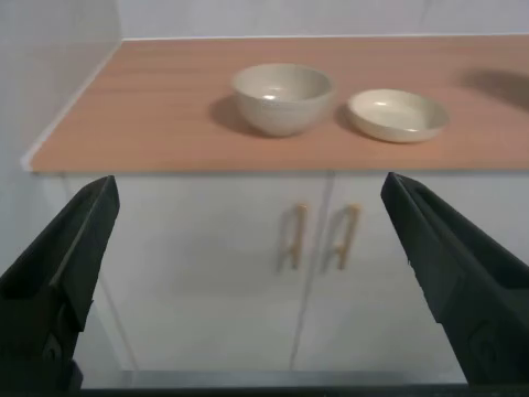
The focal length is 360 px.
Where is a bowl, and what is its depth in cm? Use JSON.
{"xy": [284, 92], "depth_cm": 56.5}
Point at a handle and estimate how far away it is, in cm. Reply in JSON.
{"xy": [353, 210], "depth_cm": 54.3}
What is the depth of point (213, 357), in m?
0.876
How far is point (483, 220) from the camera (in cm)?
56.7
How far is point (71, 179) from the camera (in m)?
0.496
